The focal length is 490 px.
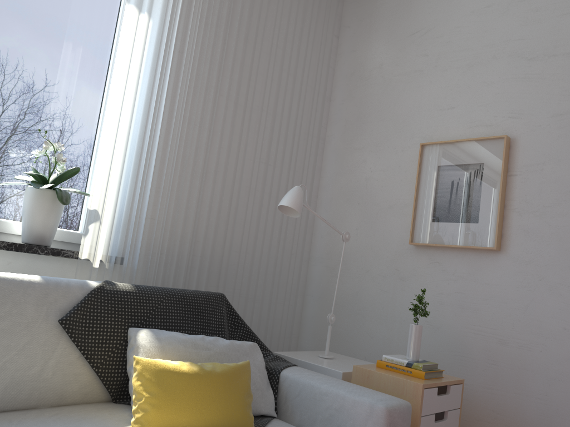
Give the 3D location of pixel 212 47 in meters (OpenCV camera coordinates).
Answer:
(-0.34, -0.81, 2.30)

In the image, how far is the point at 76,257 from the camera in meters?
1.92

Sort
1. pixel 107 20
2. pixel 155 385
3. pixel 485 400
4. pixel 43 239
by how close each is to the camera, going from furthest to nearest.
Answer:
pixel 107 20 → pixel 485 400 → pixel 43 239 → pixel 155 385

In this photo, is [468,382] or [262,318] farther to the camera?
[262,318]

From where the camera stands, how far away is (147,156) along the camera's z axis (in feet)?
6.88

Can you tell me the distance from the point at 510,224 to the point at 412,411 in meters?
0.97

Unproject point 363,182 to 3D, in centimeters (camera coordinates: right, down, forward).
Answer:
(44, -23, 279)

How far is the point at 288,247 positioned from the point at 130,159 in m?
1.04

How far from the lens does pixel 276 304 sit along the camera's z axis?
2.66 meters

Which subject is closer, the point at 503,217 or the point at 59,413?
the point at 59,413

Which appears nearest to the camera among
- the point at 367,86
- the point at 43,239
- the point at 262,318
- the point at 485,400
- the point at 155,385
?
the point at 155,385

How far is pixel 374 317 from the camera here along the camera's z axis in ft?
8.48

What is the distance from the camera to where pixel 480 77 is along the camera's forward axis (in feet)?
7.93

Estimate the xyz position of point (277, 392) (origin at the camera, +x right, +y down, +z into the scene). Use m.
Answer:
(-0.03, 0.63, 1.82)

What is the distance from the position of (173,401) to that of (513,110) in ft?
6.31

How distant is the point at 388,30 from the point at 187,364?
225cm

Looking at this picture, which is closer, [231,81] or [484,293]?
[484,293]

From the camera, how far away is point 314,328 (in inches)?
112

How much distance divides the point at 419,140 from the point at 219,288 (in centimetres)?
129

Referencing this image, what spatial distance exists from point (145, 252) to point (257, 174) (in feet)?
2.39

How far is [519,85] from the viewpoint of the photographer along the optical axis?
2280mm

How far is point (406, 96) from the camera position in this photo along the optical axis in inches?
106

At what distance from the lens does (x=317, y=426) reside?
169 centimetres
